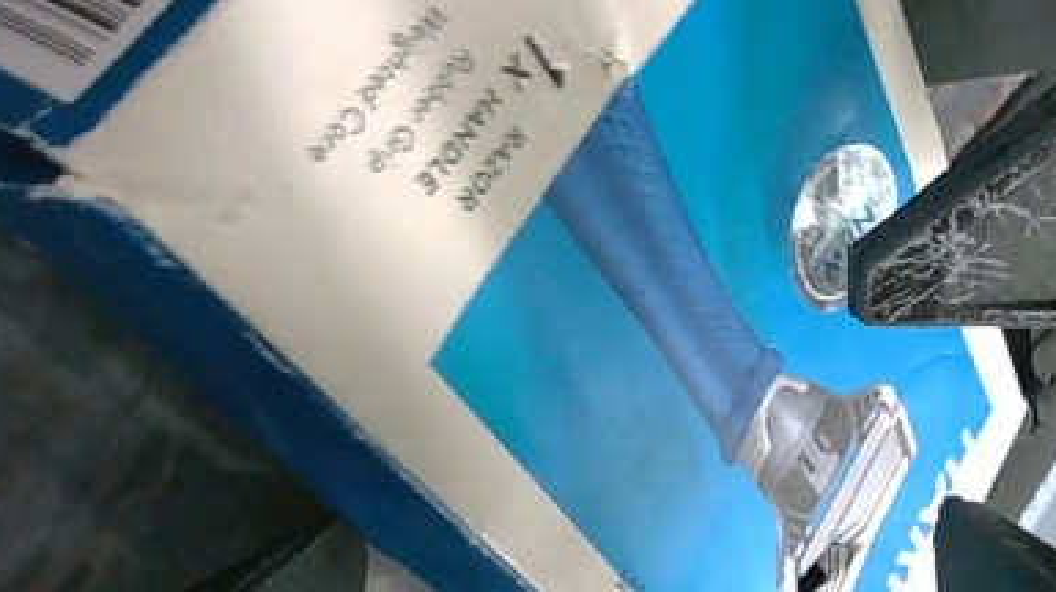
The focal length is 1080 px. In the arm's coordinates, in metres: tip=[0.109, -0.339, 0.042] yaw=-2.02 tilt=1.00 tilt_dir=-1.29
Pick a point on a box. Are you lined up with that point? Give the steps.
Box: at (591, 152)
Spot straight below the gripper: (638, 529)
Error right in the picture ~ -0.009 m
Error up in the picture ~ 0.052 m
Picture right, in the arm's axes = (cos(yaw), sin(yaw)) = (cos(-2.02), sin(-2.02)) = (-0.434, -0.901)
Picture up, in the arm's axes = (-sin(yaw), cos(yaw)) = (0.901, -0.434)
Move = error right * picture right + error up * picture up = -0.009 * (-0.434, -0.901) + 0.052 * (0.901, -0.434) = (0.051, -0.014) m
Target = tip + move = (0.109, -0.339) + (0.051, -0.014) = (0.160, -0.353) m
Distance to move = sqrt(0.051**2 + (-0.014)**2) = 0.053 m
Lined up (within 0.02 m)? 0.053 >= 0.02, so no
